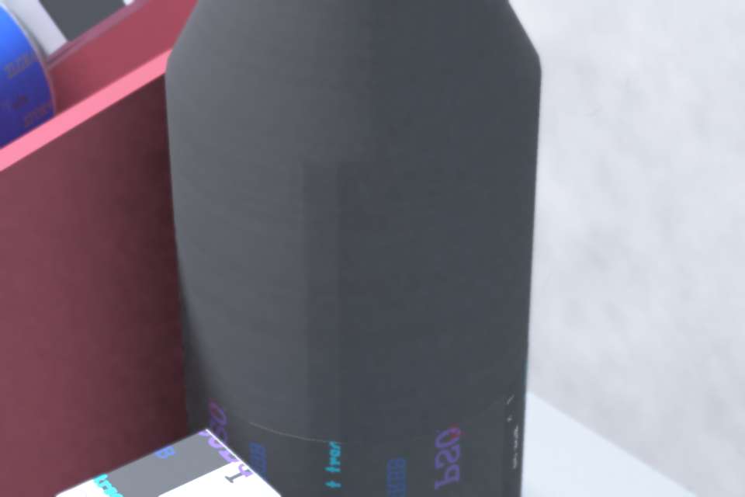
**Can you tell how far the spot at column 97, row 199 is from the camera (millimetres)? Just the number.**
495

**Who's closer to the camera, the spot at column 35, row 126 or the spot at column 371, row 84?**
spot at column 371, row 84

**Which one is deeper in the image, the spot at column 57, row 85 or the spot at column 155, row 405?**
spot at column 57, row 85

